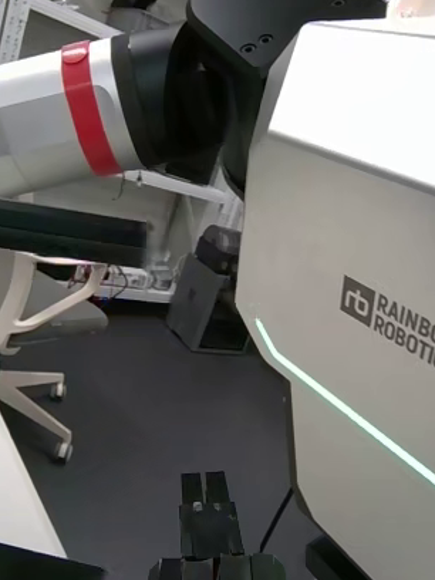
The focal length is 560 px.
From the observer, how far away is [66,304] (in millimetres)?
1718

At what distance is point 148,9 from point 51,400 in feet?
6.000

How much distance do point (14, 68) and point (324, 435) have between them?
1.025ft

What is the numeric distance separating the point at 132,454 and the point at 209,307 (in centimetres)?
132.4

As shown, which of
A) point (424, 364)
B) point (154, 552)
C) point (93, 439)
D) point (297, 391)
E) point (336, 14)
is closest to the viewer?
point (424, 364)

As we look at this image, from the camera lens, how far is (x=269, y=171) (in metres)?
0.243

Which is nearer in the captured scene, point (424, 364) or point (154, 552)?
point (424, 364)

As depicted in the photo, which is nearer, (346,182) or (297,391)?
(346,182)

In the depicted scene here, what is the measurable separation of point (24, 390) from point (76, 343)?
26.31 inches

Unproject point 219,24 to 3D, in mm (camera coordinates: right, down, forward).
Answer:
(1, -150, 324)

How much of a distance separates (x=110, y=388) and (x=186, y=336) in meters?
0.911

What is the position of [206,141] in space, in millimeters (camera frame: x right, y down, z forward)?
(-7, -100, 386)

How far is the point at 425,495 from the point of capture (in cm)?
22.2

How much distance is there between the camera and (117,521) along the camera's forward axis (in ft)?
6.093

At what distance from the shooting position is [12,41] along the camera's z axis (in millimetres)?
2381

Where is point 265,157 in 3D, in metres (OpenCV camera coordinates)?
(0.021, -0.057, 0.244)

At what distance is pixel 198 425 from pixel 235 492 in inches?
18.81

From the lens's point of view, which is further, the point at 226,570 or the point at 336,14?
the point at 336,14

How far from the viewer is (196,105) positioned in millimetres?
373

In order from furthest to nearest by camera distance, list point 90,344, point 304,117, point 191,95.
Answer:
point 90,344
point 191,95
point 304,117

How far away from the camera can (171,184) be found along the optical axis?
3328mm

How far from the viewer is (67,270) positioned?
2424 mm

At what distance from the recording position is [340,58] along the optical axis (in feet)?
0.762
